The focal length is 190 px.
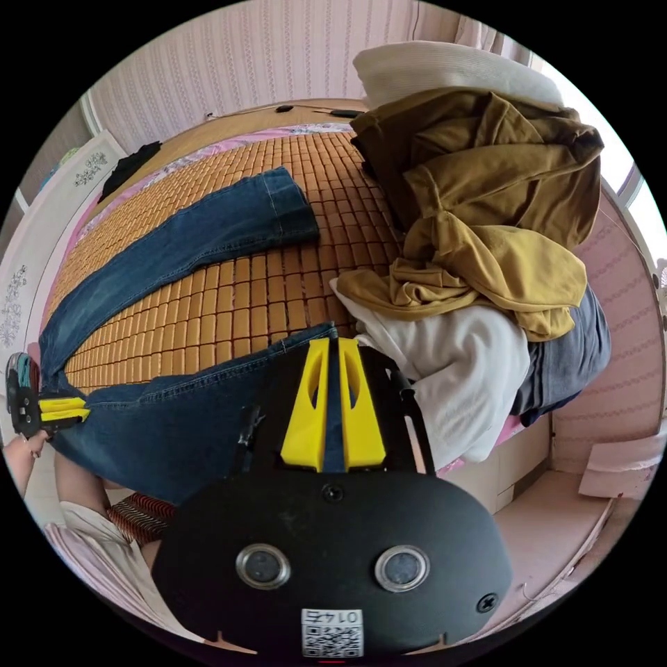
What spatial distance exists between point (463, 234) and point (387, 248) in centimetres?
15.8

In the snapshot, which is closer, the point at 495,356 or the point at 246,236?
the point at 495,356

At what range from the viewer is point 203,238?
10.66 inches

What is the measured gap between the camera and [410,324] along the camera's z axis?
0.578ft

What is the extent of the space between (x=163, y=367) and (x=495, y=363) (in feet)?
1.285

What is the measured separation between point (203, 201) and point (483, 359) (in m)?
0.550

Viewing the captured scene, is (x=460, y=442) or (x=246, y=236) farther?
(x=246, y=236)

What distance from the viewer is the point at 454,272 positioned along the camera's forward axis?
15.0 cm

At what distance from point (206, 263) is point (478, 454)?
17.75 inches

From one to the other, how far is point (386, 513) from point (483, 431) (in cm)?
16.2

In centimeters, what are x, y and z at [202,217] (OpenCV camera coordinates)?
(-26.6, -24.8, 29.1)

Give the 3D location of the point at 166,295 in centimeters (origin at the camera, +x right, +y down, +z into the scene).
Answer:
(-27.9, -7.4, 24.6)

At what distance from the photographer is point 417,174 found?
105 millimetres

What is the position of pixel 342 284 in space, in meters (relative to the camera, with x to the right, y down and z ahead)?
(0.009, -0.063, 0.213)

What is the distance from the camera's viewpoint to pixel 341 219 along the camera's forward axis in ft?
0.959

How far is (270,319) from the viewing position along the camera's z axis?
0.772 ft

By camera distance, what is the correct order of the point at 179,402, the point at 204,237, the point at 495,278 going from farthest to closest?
the point at 204,237 > the point at 179,402 > the point at 495,278

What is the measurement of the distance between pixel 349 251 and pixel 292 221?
0.108 m

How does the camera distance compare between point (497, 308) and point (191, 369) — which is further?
point (191, 369)

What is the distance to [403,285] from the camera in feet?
0.531

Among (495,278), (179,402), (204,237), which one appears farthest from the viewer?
(204,237)

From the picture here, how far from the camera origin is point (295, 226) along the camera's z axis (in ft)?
0.885

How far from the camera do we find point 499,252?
0.128 meters
